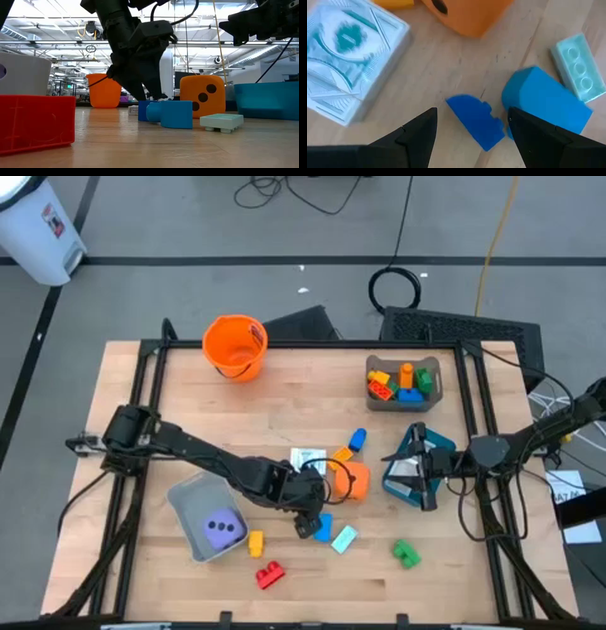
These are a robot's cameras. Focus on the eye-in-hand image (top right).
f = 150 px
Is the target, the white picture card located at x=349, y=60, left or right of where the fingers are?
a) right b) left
b) left
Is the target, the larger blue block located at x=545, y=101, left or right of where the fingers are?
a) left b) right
b) right
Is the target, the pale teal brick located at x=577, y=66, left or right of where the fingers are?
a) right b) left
a) right
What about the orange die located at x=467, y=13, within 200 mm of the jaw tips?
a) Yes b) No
a) Yes
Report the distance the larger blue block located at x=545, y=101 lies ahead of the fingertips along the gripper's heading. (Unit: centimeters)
1.0 cm
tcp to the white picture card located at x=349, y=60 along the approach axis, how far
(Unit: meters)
0.013 m
